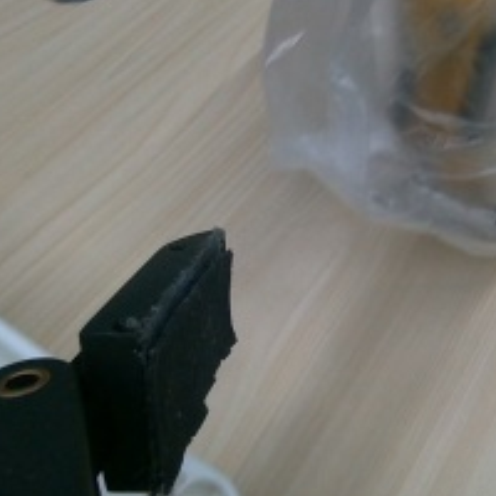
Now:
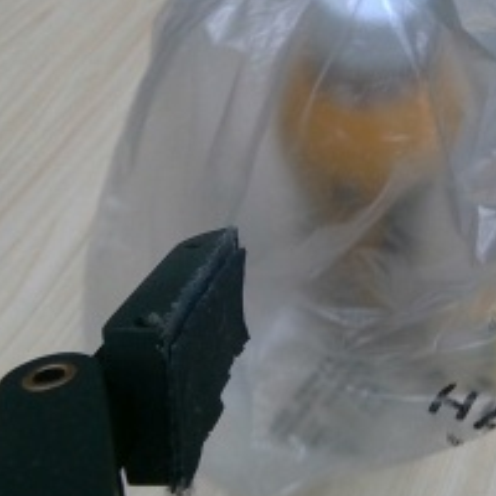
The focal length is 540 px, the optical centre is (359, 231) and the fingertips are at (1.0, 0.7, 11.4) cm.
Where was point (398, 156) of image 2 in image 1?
out of view
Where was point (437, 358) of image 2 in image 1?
out of view
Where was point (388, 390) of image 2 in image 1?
[463, 200]
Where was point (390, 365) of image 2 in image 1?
[467, 181]
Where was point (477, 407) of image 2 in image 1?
out of view
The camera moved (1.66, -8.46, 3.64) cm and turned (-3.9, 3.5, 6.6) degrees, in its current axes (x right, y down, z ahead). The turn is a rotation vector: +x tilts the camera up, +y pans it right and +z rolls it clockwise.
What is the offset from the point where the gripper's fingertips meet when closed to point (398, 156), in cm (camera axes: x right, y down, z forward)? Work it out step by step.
Match in image 1: out of view, so can't triangulate
Estimated depth: about 16.0 cm
Right of the camera = (x - centre x) * depth / focal length = (398 - 359) * 16.0 / 540 = 1.2 cm
Down from the camera = (y - centre y) * depth / focal length = (156 - 231) * 16.0 / 540 = -2.2 cm
From the fingertips = (right, down, depth) - fingertips = (1.2, -2.2, 16.0) - (1.0, 0.7, 11.4) = (0.2, -2.9, 4.6) cm
Is that point where the fingertips would close? no
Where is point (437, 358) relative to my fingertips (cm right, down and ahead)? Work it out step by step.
Match in image 1: out of view, so can't triangulate
Estimated depth: about 19.1 cm
Right of the camera = (x - centre x) * depth / focal length = (437 - 359) * 19.1 / 540 = 2.8 cm
Down from the camera = (y - centre y) * depth / focal length = (358 - 231) * 19.1 / 540 = 4.5 cm
From the fingertips = (right, down, depth) - fingertips = (2.8, 4.5, 19.1) - (1.0, 0.7, 11.4) = (1.8, 3.8, 7.7) cm
Is that point where the fingertips would close? no
